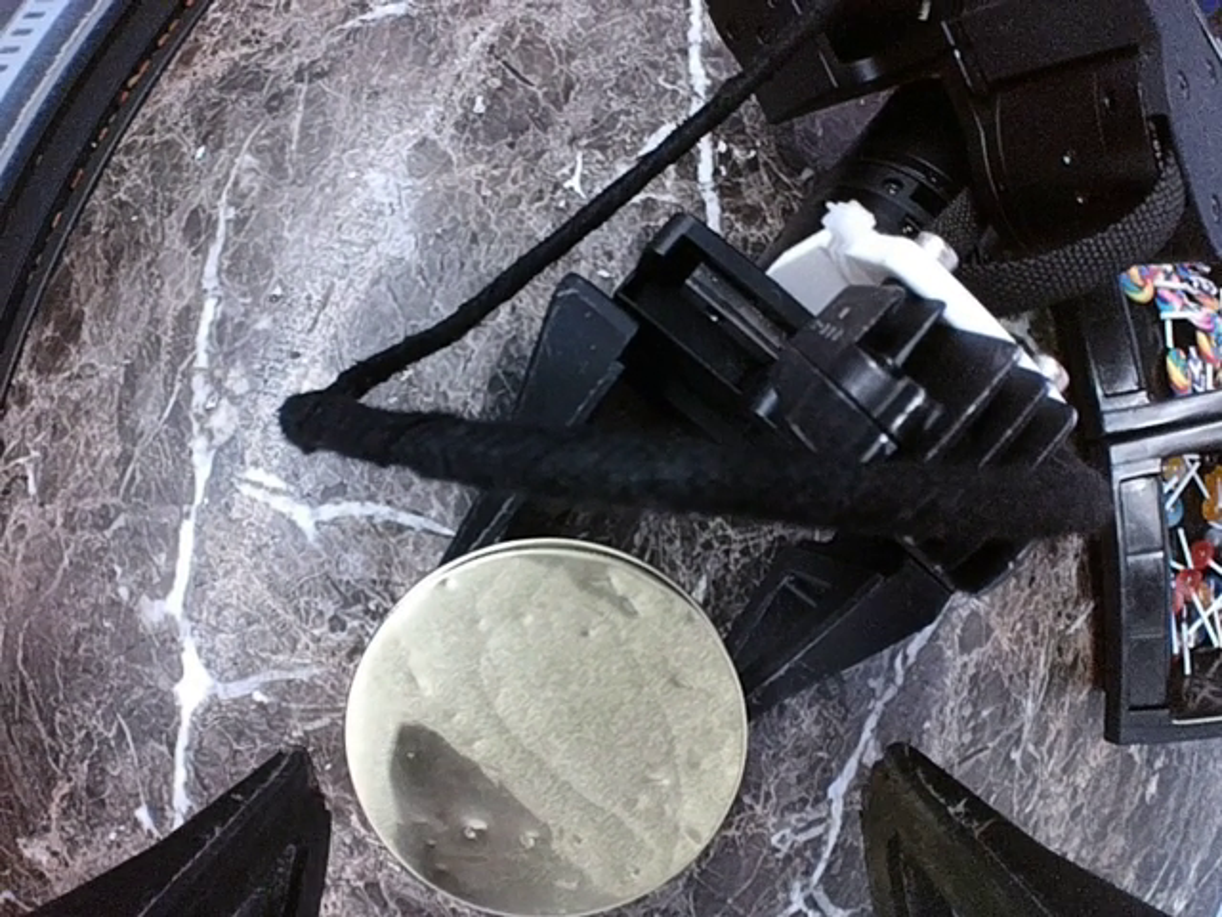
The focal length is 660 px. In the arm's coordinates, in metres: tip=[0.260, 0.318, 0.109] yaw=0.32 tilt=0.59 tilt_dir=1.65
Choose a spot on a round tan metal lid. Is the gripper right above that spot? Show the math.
Round tan metal lid: pixel (545, 740)
Where the gripper would land: (573, 742)
Gap right in the picture ~ -0.005 m
Gap up in the picture ~ 0.001 m
Picture right, in the arm's axes = (cos(yaw), sin(yaw)) = (cos(0.32), sin(0.32)) = (0.949, 0.315)
Picture up, in the arm's axes = (-sin(yaw), cos(yaw)) = (-0.315, 0.949)
Move = gap right * picture right + gap up * picture up = -0.005 * (0.949, 0.315) + 0.001 * (-0.315, 0.949) = (-0.005, -0.001) m
Goal = tip + move = (0.260, 0.318) + (-0.005, -0.001) = (0.255, 0.317) m
Length of the move = sqrt((-0.005)**2 + (-0.001)**2) = 0.005 m
Lined up (within 0.02 m)? 0.005 < 0.02, so yes
